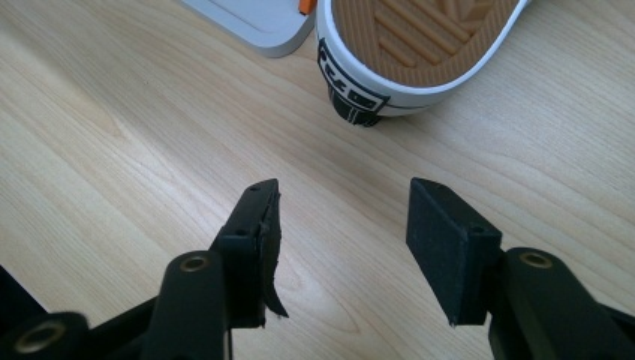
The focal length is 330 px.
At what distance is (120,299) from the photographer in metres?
0.20

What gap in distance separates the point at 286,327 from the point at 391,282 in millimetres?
65

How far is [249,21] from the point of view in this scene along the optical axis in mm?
198

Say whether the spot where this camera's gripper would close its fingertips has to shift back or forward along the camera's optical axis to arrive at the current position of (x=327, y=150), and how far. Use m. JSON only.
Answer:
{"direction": "forward", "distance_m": 0.080}

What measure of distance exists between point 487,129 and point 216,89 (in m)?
0.16

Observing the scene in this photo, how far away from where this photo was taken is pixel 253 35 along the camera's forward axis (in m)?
0.20

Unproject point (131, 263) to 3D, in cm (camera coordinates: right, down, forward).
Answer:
(-11.8, 5.3, 20.6)

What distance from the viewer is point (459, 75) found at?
117mm

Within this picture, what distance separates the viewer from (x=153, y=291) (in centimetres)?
20.2

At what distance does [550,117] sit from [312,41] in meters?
0.14

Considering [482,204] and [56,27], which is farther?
[56,27]

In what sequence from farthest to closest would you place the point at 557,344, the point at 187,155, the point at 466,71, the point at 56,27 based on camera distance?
the point at 56,27 → the point at 187,155 → the point at 466,71 → the point at 557,344

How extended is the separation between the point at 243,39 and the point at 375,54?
111mm

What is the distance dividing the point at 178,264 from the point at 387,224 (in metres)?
0.13

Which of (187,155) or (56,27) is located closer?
(187,155)

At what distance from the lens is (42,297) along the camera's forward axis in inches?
8.43

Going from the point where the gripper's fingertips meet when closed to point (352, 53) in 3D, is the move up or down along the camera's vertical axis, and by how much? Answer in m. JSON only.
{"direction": "up", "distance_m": 0.051}

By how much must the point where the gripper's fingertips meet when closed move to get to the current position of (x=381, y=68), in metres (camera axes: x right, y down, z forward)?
(0.014, -0.046, 0.003)

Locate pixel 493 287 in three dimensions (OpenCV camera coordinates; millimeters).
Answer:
(38, 23, 70)

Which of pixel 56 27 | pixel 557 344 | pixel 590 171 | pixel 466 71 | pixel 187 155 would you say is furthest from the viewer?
pixel 56 27

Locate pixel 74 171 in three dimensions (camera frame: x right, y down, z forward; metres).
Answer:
(-0.165, -0.005, 0.220)

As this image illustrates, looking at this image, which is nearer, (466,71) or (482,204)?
(466,71)

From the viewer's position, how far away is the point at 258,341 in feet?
0.61

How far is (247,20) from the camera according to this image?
0.651ft

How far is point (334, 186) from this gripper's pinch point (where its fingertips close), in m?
0.08

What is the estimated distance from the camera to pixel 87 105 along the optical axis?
0.735 feet

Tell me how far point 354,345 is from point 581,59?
0.20 meters
